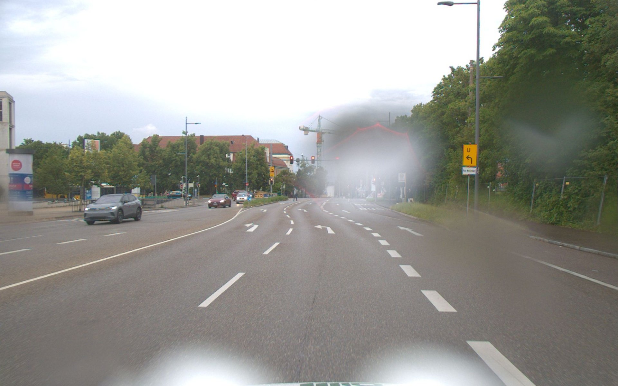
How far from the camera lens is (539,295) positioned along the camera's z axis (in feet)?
27.3

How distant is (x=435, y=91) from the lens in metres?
49.9

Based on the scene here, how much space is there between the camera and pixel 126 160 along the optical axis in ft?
155

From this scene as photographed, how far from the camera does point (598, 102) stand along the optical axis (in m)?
19.6

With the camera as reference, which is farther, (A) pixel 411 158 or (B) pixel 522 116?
(A) pixel 411 158

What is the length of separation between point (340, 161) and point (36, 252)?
62028mm

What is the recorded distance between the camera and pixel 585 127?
20.1 meters

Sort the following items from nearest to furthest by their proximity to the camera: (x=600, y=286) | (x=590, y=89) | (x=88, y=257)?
(x=600, y=286), (x=88, y=257), (x=590, y=89)

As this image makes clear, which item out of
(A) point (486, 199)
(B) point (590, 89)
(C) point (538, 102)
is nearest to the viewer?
(B) point (590, 89)

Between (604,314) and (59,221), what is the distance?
32849 millimetres

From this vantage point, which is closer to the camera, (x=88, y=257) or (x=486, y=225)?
(x=88, y=257)

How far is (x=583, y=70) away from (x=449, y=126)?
2416 cm

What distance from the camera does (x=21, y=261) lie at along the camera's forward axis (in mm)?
11525

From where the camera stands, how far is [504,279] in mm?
9886

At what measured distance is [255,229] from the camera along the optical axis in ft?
68.5

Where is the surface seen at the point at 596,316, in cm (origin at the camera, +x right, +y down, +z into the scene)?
(379, 161, 697)

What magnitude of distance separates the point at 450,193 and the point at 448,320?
41921 millimetres

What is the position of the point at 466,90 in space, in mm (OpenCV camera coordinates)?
(14267, -8841, 48494)

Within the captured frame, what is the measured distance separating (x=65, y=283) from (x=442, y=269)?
731cm

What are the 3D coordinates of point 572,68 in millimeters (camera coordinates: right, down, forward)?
(11525, -5133, 23148)

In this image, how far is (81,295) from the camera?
304 inches

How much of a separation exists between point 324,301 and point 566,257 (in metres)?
8.24

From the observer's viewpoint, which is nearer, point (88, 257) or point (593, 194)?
point (88, 257)
